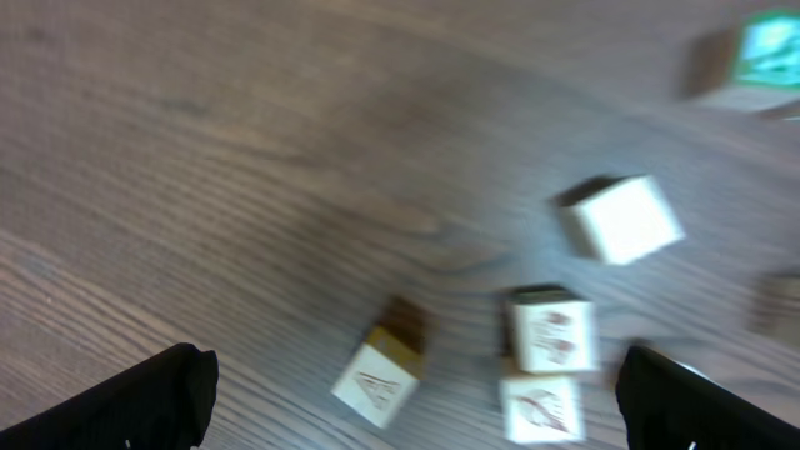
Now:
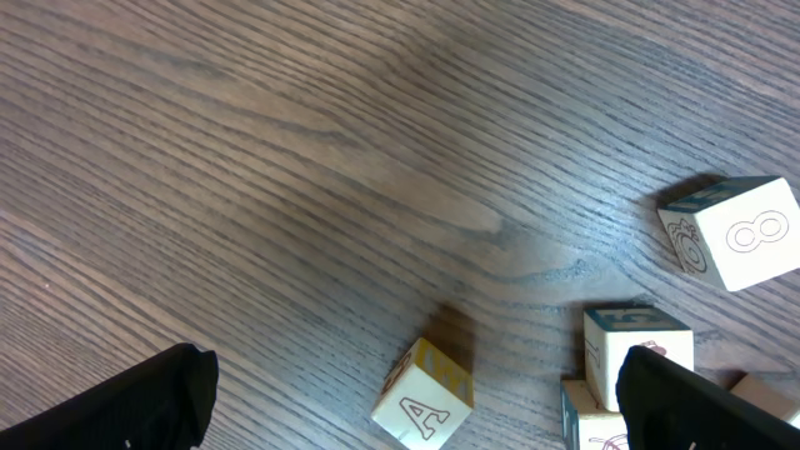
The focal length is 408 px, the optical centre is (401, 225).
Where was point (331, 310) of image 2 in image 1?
[301, 308]
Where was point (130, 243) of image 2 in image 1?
[125, 258]
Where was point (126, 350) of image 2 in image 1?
[121, 355]
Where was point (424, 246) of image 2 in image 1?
[377, 248]
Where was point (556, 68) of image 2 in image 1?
[476, 98]
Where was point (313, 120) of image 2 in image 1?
[281, 147]
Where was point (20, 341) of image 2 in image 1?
[22, 353]
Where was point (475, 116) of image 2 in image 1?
[413, 139]
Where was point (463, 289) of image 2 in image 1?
[410, 283]
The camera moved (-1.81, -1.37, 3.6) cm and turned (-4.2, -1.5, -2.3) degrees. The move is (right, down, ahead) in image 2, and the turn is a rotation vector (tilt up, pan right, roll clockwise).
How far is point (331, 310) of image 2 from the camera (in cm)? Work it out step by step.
Match in image 1: (301, 308)
Lens distortion: small
Without the rotation = (301, 308) rotated by (4.2, 1.5, 2.3) degrees = (311, 273)
Shift in y = 273 - 310 = -37 px
Pixels from centre = 273 - 225 = 48 px
Depth = (focal length * move down - pixels from centre * move ahead) / shift = (408 * (-1.37) - 48 * 3.6) / (-37) = (-558.96 - 172.8) / (-37) = -731.76 / (-37) = 19.8 cm
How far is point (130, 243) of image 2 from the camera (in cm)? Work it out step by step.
Match in image 1: (125, 258)
Lens distortion: small
Without the rotation = (125, 258) rotated by (4.2, 1.5, 2.3) degrees = (140, 217)
Shift in y = 217 - 243 = -26 px
Pixels from centre = 217 - 225 = -8 px
Depth = (focal length * move down - pixels from centre * move ahead) / shift = (408 * (-1.37) - (-8) * 3.6) / (-26) = (-558.96 - (-28.8)) / (-26) = -530.16 / (-26) = 20.4 cm
